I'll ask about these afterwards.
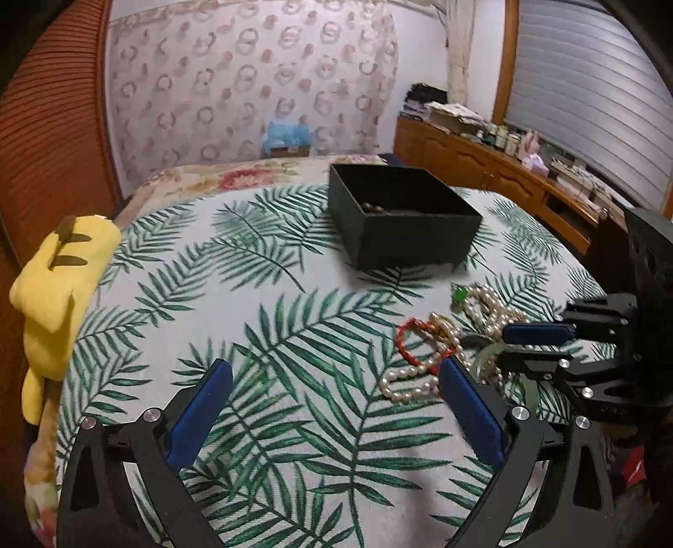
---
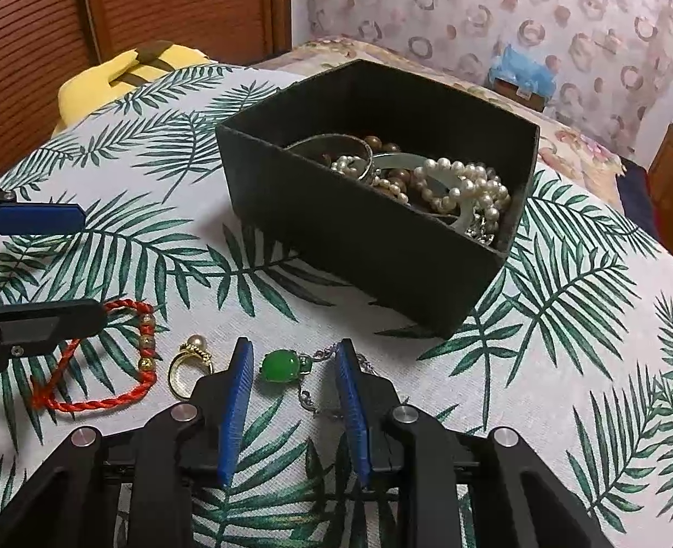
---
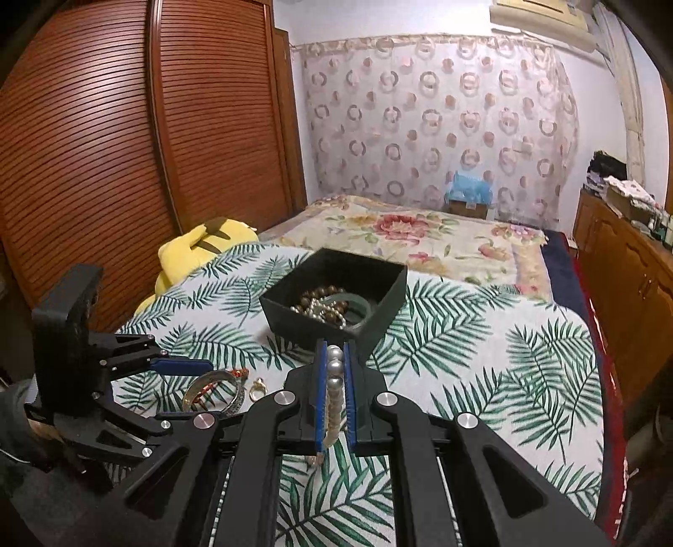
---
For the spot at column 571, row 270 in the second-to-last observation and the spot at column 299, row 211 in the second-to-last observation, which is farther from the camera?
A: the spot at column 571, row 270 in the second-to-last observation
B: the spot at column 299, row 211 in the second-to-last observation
A
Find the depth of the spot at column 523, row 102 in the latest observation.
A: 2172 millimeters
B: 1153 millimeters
B
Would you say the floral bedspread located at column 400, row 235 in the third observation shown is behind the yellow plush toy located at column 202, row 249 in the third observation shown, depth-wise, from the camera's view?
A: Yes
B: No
A
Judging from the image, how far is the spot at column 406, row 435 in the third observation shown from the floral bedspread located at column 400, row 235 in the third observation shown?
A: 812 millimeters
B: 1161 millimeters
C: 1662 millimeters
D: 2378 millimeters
B
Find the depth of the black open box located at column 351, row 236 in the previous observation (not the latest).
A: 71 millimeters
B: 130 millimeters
B
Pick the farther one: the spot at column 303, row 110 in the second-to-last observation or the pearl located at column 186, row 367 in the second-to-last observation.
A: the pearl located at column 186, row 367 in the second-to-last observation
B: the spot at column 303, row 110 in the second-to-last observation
B
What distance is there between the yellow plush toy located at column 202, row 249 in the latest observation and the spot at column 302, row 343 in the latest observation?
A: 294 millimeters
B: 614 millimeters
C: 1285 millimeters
B
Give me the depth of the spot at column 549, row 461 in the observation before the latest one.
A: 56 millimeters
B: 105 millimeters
B
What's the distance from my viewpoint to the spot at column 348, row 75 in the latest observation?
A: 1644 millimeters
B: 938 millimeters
A
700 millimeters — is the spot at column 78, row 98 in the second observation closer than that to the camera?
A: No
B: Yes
B
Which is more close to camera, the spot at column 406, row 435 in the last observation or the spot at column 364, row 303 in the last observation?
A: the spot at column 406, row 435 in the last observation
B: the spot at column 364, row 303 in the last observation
A
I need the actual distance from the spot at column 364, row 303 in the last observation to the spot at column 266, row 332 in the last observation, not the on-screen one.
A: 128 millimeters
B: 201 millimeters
A
